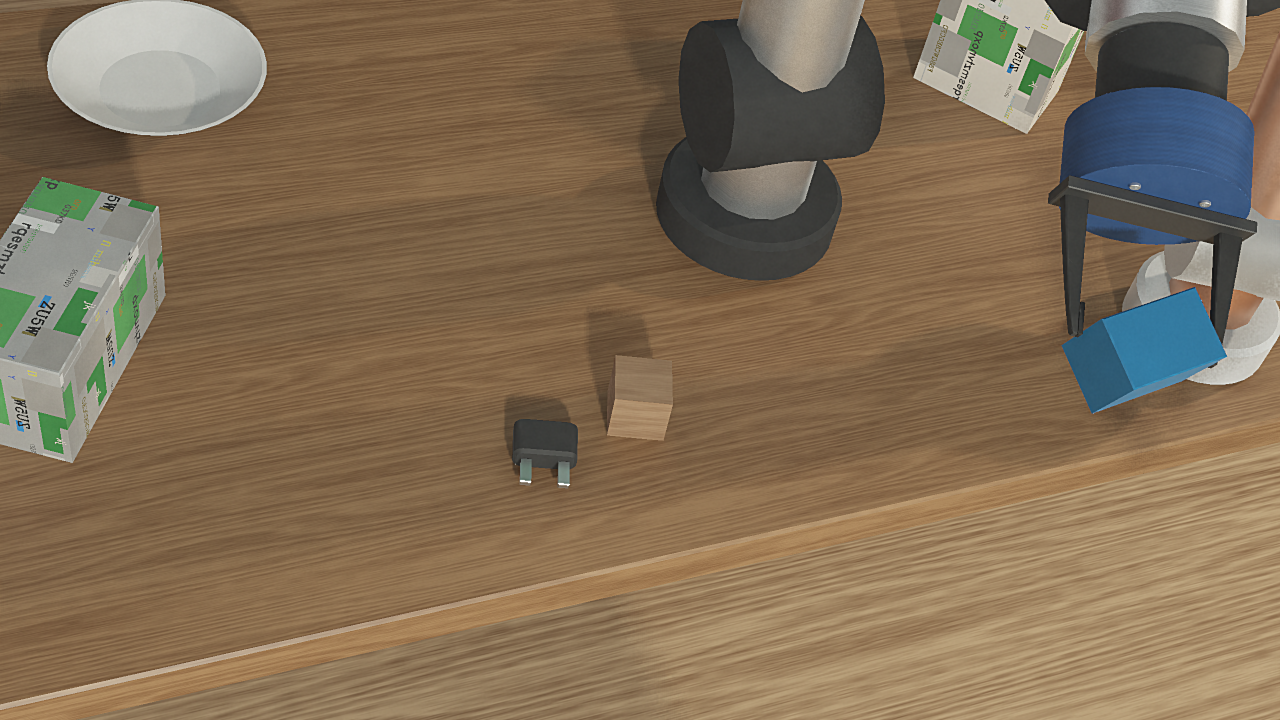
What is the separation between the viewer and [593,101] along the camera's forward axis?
1.227 meters

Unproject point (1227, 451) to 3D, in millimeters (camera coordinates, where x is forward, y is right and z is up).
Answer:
(1131, 387, -60)

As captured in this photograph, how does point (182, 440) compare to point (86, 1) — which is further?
point (86, 1)

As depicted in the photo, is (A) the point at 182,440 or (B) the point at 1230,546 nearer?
(A) the point at 182,440

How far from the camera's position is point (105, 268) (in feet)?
3.118

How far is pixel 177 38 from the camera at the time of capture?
1.189 meters

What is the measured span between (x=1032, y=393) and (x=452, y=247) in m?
0.386

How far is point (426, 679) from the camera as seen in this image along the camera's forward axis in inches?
62.65

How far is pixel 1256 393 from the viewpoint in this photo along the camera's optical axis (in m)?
1.136

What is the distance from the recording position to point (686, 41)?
108.7cm

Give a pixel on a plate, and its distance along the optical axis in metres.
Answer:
[157, 67], 1.173 metres

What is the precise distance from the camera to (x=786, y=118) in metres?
1.043

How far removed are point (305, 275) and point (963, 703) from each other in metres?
0.879

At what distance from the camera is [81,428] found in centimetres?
95.4

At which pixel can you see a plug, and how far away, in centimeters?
[545, 448], 99.2 centimeters

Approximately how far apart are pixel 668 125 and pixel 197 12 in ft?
1.106

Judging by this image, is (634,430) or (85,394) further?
(634,430)

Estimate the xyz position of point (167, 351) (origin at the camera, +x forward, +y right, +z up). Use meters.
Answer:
(1.017, -0.280, 0.005)

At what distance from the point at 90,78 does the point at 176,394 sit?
0.278 metres
